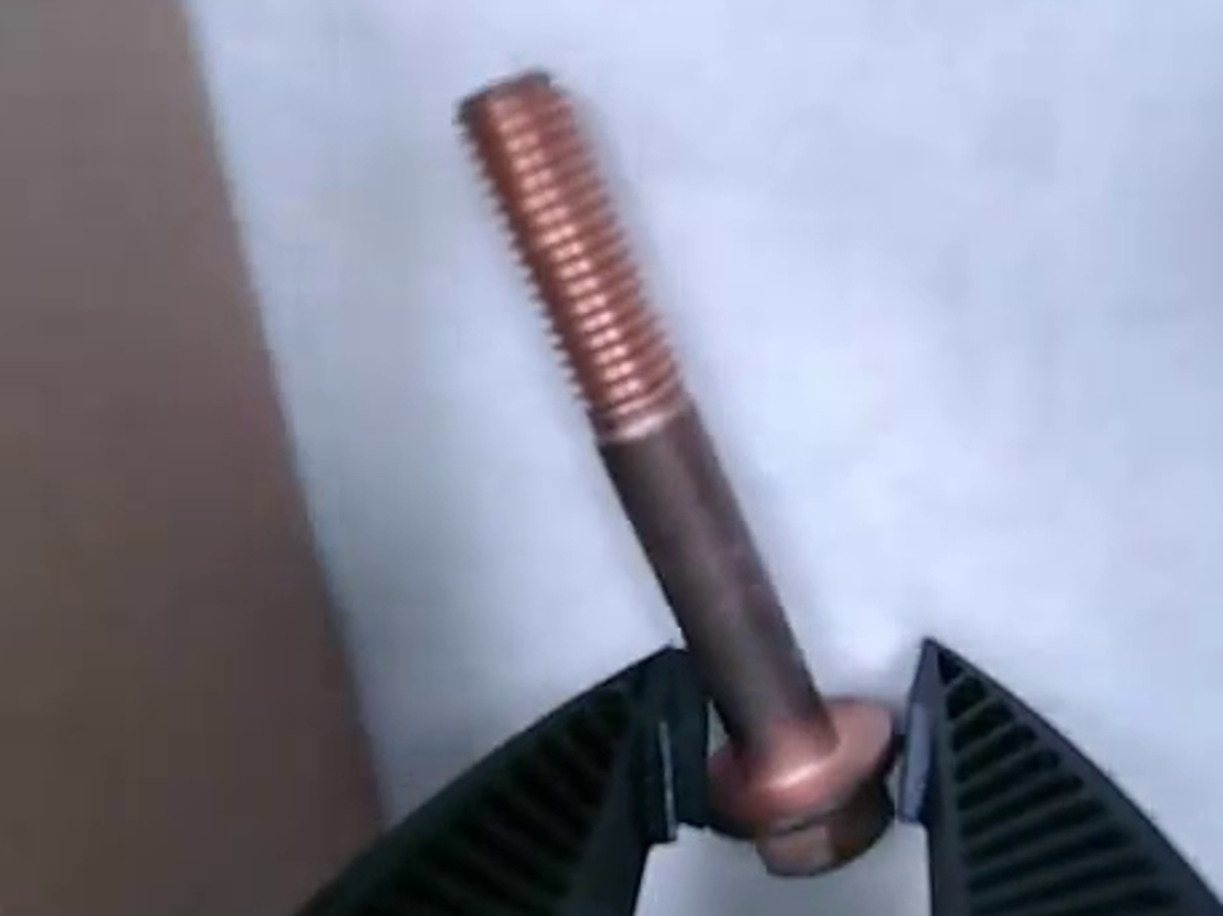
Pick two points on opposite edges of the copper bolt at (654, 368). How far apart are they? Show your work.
Real size ≈ 8.2 cm
Opposite edges: (543, 74), (841, 863)
Size in the image = √((841 − 543)² + (863 − 74)²) = 843 px
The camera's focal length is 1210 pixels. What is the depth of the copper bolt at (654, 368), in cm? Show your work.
Distance from the camera = focal length × real size / size in the image = 1210 × 8.2 / 843 = 11.8 cm
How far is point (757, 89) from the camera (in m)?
0.112
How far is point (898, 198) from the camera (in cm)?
11.5
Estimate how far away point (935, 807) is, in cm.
10.9
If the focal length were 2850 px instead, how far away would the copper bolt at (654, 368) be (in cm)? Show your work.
Distance from the camera = focal length × real size / size in the image = 2850 × 8.2 / 843 = 27.7 cm
